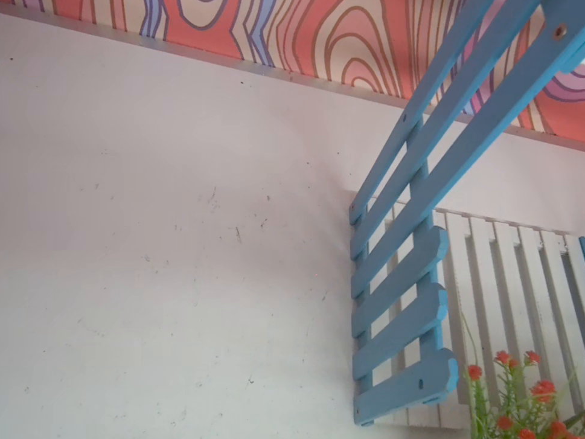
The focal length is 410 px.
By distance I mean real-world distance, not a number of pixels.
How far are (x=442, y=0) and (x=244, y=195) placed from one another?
1.002 feet

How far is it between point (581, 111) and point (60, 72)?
664 millimetres

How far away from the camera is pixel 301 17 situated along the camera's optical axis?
0.49 meters

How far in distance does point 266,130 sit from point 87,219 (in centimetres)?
20.7

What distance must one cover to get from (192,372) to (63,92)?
0.30 meters

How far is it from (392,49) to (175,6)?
0.26 meters

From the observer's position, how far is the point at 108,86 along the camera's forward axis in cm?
44.9

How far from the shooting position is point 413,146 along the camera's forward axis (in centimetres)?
30.6

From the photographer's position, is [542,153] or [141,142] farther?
[542,153]

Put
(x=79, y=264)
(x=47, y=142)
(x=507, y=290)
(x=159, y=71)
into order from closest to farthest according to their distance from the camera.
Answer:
1. (x=79, y=264)
2. (x=47, y=142)
3. (x=507, y=290)
4. (x=159, y=71)

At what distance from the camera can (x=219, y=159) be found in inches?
17.18

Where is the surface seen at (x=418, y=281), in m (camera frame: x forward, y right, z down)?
(0.267, 0.085, 0.040)

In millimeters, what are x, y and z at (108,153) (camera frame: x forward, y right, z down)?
(410, -181, -59)

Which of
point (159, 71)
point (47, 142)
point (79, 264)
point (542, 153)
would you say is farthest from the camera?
point (542, 153)

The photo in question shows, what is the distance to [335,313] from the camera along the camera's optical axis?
1.252 ft

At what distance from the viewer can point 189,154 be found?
16.95 inches

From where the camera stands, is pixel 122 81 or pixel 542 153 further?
pixel 542 153

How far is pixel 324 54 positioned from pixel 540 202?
0.33 metres

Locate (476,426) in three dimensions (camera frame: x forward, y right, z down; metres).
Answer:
(0.253, 0.121, 0.127)

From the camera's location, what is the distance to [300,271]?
395 mm

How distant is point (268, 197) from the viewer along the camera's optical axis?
0.43 m

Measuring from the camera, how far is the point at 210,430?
1.016ft
